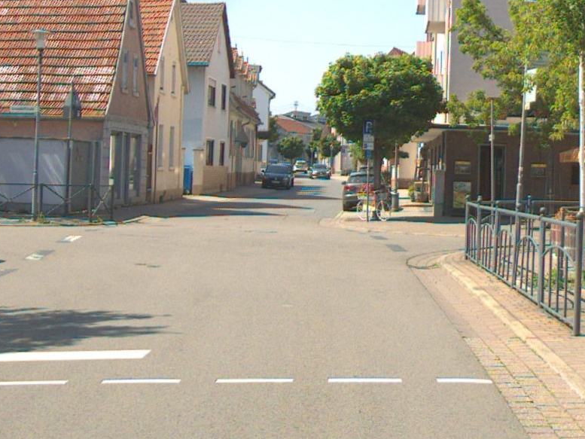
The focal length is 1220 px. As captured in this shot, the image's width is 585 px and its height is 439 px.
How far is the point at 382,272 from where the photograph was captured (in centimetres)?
1805

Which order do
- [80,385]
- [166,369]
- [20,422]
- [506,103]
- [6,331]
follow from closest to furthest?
[20,422]
[80,385]
[166,369]
[6,331]
[506,103]

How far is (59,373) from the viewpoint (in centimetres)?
893

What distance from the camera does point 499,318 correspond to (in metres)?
12.2

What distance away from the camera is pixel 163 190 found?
4739cm

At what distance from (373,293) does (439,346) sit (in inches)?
189

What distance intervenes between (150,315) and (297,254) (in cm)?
899

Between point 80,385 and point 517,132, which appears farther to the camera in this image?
point 517,132

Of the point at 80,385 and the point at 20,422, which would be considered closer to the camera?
the point at 20,422

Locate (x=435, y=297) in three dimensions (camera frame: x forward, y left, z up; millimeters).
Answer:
(14153, -1671, -873)

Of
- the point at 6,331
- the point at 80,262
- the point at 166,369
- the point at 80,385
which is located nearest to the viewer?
the point at 80,385

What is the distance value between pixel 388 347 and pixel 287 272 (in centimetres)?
796

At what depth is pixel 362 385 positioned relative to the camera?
321 inches

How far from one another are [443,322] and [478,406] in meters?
4.27

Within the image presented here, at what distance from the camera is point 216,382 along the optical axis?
27.8 feet

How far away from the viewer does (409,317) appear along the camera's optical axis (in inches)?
485

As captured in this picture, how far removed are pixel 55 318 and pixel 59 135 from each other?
26.3 m

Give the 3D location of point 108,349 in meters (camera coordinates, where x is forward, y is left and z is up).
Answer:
(10.19, 1.50, -1.01)

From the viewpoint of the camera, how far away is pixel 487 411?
740 centimetres

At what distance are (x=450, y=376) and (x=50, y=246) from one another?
15214 millimetres

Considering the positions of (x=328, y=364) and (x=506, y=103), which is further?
(x=506, y=103)

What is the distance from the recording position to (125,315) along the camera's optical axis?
12.8 meters

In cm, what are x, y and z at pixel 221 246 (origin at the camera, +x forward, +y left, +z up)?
(2302, 131, -48)
